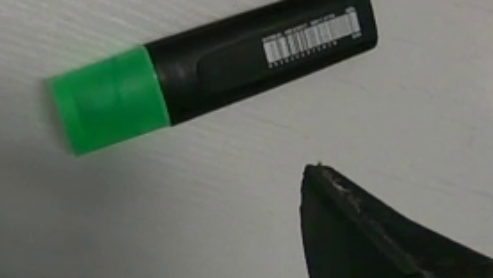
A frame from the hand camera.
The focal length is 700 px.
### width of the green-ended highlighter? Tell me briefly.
About 25 mm across.

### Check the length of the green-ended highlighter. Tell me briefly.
I'd put the green-ended highlighter at 103 mm.

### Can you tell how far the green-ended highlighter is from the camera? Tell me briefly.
212 mm or so.

